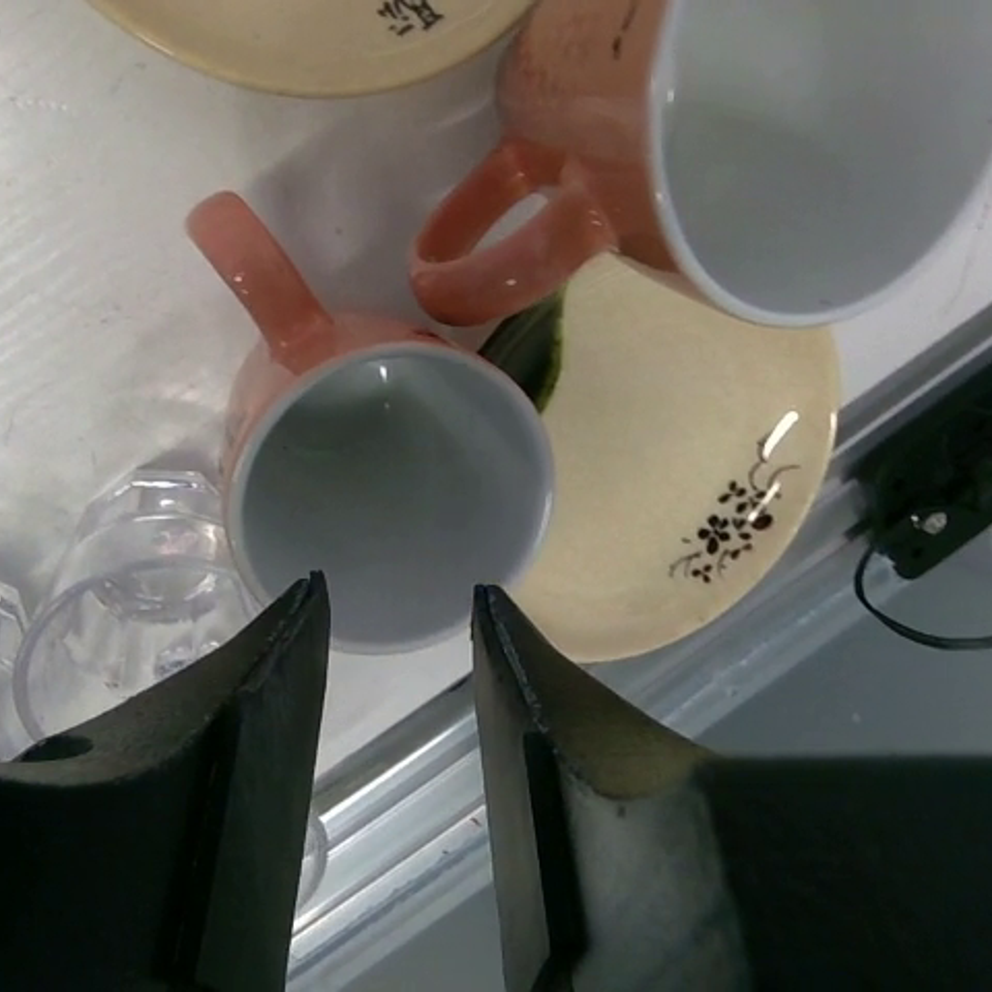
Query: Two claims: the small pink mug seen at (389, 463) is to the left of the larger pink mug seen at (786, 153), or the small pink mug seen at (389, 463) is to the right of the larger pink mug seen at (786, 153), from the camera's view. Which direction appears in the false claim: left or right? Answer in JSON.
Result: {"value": "right"}
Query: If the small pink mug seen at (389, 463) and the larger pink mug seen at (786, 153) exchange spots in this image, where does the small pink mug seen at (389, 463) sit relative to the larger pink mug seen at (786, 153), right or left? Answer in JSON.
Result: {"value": "right"}
